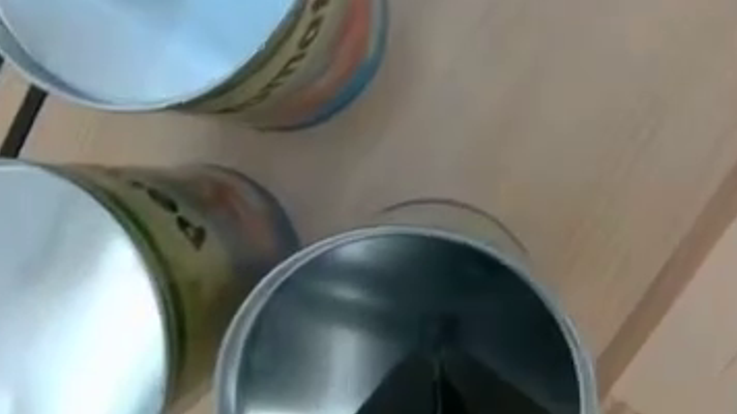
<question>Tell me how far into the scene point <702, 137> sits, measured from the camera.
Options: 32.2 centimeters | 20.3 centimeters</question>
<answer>20.3 centimeters</answer>
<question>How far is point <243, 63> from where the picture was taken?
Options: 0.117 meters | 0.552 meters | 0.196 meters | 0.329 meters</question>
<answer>0.117 meters</answer>
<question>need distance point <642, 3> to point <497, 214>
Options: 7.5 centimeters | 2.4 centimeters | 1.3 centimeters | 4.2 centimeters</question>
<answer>7.5 centimeters</answer>
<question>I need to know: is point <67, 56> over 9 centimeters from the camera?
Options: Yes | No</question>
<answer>Yes</answer>
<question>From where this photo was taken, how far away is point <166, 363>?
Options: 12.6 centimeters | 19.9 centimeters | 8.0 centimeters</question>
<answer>12.6 centimeters</answer>
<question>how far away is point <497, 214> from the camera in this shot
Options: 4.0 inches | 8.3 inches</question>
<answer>8.3 inches</answer>
